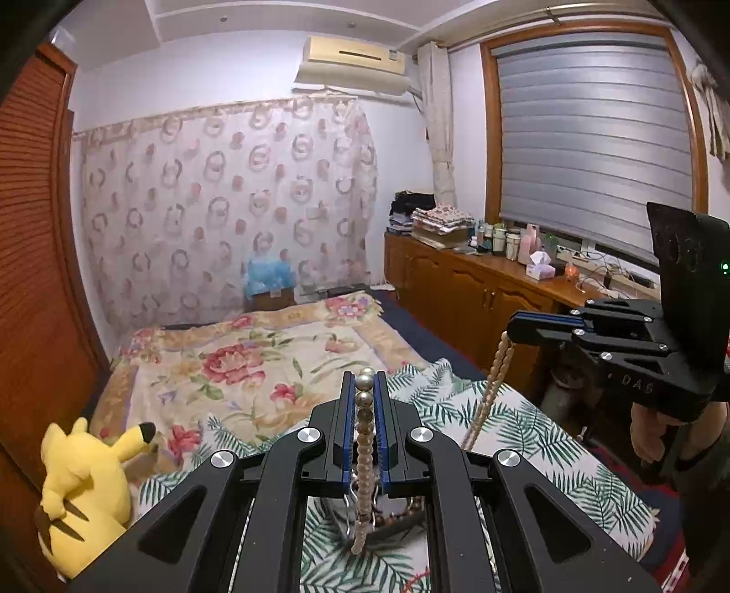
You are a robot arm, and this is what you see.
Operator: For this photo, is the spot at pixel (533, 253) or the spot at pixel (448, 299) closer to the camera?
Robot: the spot at pixel (533, 253)
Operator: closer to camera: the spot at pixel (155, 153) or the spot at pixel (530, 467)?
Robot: the spot at pixel (530, 467)
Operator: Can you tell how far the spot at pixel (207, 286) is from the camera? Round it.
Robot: 6 feet
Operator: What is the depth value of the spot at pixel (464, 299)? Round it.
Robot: 5 feet
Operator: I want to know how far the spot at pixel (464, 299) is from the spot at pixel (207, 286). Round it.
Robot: 6 feet
